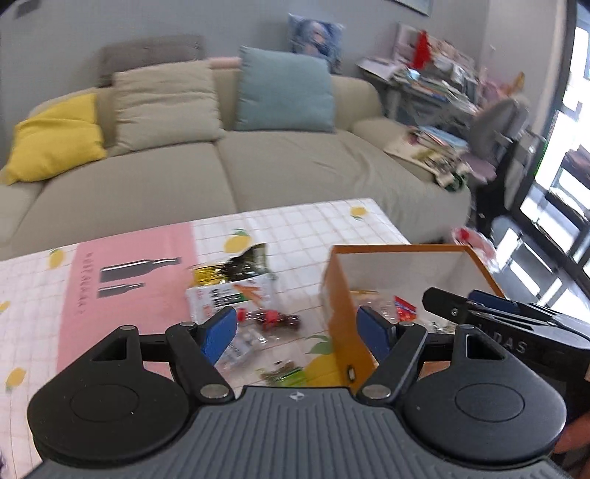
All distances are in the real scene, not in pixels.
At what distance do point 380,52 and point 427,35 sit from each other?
365 mm

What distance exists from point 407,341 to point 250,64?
4.127ft

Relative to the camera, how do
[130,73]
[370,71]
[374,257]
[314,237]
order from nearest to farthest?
[374,257], [314,237], [130,73], [370,71]

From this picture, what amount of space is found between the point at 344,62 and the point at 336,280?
4.886 feet

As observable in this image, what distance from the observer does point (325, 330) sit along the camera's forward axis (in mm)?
429

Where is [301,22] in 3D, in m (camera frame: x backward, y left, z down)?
(-1.051, -0.024, -1.135)

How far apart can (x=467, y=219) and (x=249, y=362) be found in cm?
117.0

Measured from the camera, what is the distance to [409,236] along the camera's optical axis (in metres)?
0.985

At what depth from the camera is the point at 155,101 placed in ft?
2.788

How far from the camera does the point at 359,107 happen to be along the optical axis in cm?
134.5

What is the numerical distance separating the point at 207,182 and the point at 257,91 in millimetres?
562

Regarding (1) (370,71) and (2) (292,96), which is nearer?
(2) (292,96)

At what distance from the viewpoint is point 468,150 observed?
101.9 cm

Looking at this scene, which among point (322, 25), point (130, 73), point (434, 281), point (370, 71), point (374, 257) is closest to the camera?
point (374, 257)

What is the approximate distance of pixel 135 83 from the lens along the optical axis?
32.01 inches

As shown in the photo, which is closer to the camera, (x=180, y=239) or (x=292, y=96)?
(x=180, y=239)

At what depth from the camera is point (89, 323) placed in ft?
1.178

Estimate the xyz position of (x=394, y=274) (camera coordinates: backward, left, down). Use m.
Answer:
(-0.480, -0.178, 0.052)

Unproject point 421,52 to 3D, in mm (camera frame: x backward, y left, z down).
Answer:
(-1289, -786, -1224)

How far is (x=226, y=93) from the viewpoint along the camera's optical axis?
1049mm

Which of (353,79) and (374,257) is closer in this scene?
(374,257)

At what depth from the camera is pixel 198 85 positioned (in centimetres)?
92.7

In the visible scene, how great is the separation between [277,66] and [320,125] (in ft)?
1.105
